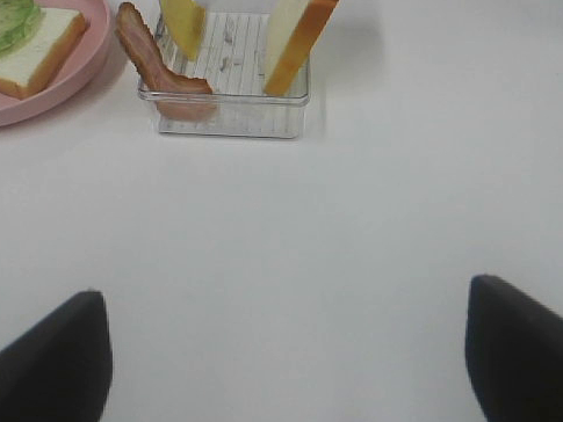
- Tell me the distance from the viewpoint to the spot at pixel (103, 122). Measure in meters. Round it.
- Depth: 0.48 meters.
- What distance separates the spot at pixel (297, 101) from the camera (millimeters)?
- Around 434 millimeters.
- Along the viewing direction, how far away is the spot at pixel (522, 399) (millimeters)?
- Approximately 100 millimeters.
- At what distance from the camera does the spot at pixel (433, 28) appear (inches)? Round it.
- It's about 22 inches away.
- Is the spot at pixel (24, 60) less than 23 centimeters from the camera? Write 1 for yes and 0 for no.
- 0
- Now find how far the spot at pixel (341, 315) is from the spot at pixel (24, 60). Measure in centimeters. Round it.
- Straight line: 34 centimeters.
